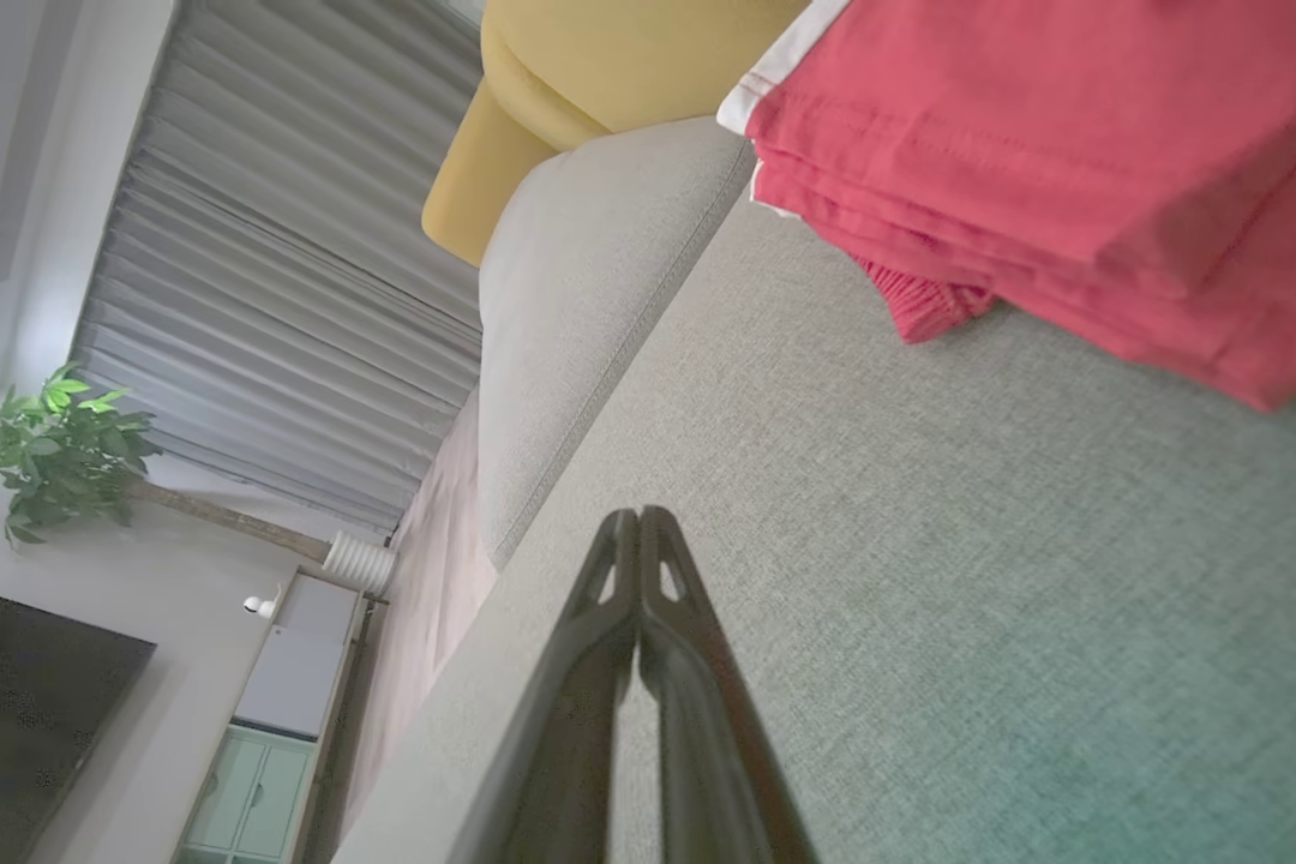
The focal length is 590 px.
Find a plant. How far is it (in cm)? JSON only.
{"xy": [63, 451], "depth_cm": 265.4}
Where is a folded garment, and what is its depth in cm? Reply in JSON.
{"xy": [1075, 157], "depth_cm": 10.4}
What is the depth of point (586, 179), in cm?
96.4
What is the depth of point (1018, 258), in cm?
11.8
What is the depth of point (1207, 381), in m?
0.103
